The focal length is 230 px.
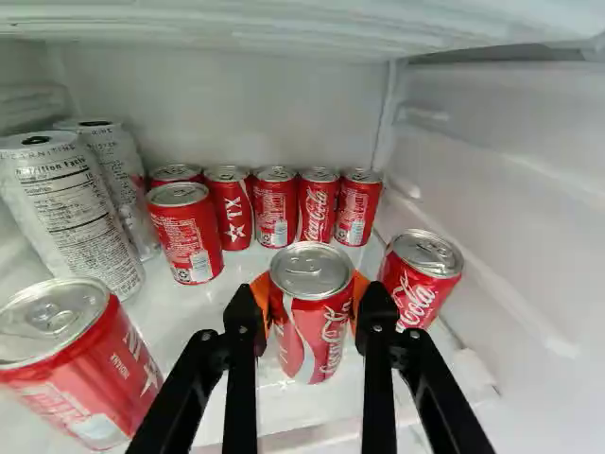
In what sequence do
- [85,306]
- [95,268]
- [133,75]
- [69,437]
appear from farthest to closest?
[133,75], [95,268], [69,437], [85,306]

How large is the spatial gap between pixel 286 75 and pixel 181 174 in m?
0.170

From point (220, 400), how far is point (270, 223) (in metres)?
0.192

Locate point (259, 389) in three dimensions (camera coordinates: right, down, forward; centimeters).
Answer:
(-4.2, 12.2, 18.0)

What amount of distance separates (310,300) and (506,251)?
0.165 metres

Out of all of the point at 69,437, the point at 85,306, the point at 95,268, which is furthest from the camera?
the point at 95,268

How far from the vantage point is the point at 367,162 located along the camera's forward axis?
13.35 inches

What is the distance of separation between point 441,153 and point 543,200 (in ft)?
0.344

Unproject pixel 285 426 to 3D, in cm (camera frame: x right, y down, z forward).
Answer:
(-1.9, 13.7, 16.1)

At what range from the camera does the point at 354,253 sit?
0.336 meters

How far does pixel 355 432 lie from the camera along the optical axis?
0.159 m

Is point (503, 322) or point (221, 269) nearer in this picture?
point (503, 322)

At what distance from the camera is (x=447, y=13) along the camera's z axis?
0.239 feet

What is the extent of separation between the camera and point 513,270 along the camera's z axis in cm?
16.9

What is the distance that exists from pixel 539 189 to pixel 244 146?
296 millimetres

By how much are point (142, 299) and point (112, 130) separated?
169mm

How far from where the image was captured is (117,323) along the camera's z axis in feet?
0.390

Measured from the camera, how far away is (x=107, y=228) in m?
0.194

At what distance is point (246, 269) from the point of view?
0.288m

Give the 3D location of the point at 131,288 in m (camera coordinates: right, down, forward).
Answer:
(-0.182, 0.053, 0.226)

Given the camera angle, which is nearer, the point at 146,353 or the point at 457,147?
the point at 146,353

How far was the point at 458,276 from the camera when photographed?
0.156 m

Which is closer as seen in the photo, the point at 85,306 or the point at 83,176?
the point at 85,306
